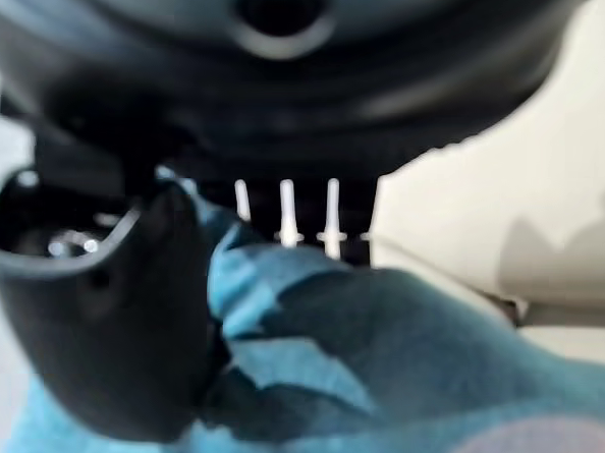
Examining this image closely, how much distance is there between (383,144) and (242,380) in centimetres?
7.3

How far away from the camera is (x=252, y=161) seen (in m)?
0.075

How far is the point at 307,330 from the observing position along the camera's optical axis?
9.6 cm

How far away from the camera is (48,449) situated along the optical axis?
0.085 m

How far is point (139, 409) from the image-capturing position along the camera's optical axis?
0.234 feet

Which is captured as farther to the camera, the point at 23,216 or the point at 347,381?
the point at 347,381

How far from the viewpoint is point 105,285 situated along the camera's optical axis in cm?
5.7

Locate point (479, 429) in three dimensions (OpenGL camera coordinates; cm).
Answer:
(4.8, -5.5, -8.0)

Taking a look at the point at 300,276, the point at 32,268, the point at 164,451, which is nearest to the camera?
the point at 32,268

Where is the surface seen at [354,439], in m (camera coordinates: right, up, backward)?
(0.014, -0.056, -0.079)

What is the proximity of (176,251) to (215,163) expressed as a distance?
0.90 inches

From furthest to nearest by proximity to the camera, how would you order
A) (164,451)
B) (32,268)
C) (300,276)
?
1. (300,276)
2. (164,451)
3. (32,268)

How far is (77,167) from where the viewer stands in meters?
0.057

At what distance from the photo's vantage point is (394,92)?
0.055m

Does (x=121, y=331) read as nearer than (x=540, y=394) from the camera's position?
Yes

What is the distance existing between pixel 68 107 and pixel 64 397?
0.063 metres

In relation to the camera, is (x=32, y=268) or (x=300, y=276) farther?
(x=300, y=276)

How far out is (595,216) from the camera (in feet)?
0.618

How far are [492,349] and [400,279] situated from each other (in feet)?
0.114

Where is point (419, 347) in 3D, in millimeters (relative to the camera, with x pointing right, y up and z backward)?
(36, -38, -94)

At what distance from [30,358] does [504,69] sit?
0.368 feet

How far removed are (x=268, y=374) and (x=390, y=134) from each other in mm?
72

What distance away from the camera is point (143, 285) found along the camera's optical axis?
2.41 inches
